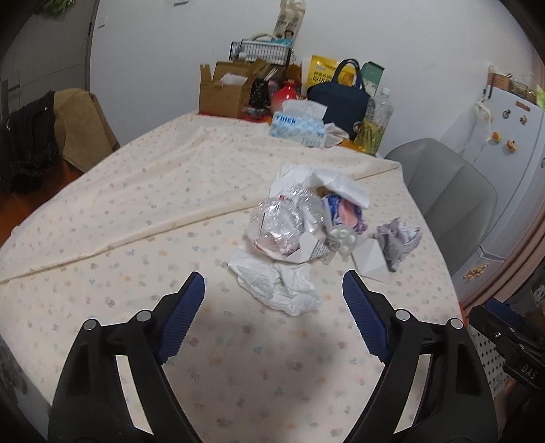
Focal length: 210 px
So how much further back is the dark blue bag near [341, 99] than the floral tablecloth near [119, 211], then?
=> 36.8 centimetres.
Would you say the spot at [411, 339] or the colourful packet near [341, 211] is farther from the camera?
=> The colourful packet near [341, 211].
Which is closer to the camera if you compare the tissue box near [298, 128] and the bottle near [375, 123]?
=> The tissue box.
